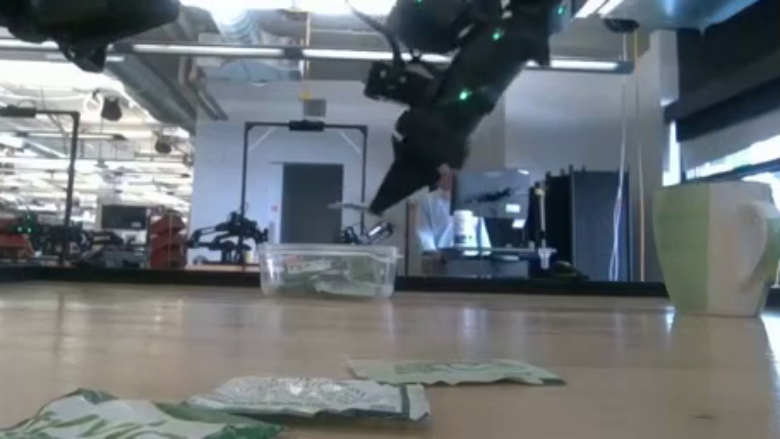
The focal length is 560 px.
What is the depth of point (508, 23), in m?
0.497
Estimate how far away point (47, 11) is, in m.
0.322
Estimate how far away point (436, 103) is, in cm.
50.5
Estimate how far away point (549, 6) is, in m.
0.475
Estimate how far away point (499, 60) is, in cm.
49.4
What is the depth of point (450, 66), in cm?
51.3
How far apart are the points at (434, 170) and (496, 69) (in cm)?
10.4
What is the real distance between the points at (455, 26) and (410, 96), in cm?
8.1
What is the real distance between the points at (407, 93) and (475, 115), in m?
0.066
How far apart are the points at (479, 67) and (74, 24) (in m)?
0.321
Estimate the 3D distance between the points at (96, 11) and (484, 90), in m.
0.317
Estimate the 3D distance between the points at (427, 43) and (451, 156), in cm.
14.8
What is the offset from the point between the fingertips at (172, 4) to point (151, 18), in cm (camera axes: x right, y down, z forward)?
-1.6, 0.6, 0.8
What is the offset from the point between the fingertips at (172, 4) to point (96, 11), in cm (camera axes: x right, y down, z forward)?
-3.7, 1.3, -2.4
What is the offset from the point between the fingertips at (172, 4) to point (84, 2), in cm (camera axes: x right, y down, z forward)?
-4.2, 0.9, -2.8
